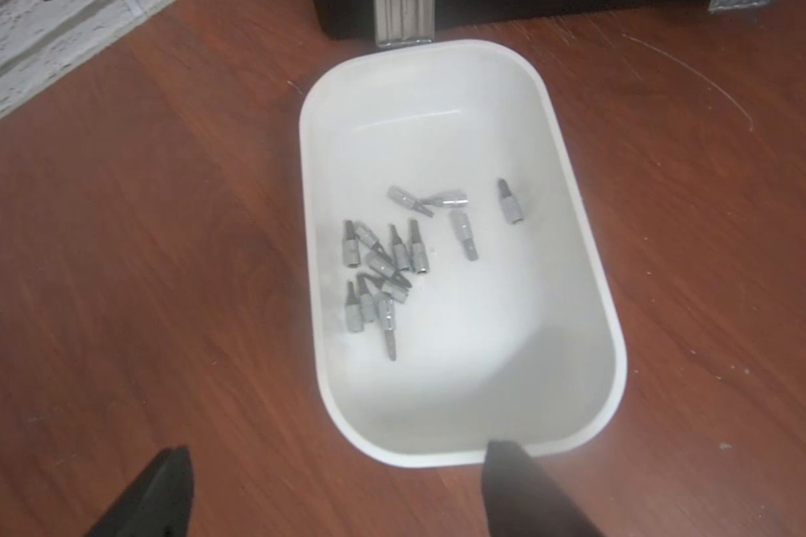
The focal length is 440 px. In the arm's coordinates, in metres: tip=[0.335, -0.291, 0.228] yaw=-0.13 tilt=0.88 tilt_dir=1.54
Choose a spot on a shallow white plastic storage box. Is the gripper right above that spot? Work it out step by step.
Shallow white plastic storage box: pixel (427, 119)
Spot straight below the gripper: (383, 424)
Gap right in the picture ~ 0.045 m
Gap up in the picture ~ 0.212 m
Picture right, in the arm's axes = (cos(yaw), sin(yaw)) = (cos(-0.13), sin(-0.13)) = (0.992, -0.130)
Picture up, in the arm's axes = (-sin(yaw), cos(yaw)) = (0.130, 0.992)
Move = gap right * picture right + gap up * picture up = 0.045 * (0.992, -0.130) + 0.212 * (0.130, 0.992) = (0.072, 0.204) m
Goal = tip + move = (0.335, -0.291) + (0.072, 0.204) = (0.407, -0.087) m
Length of the move = sqrt(0.072**2 + 0.204**2) = 0.216 m
Lined up (within 0.02 m)? 0.216 >= 0.02, so no
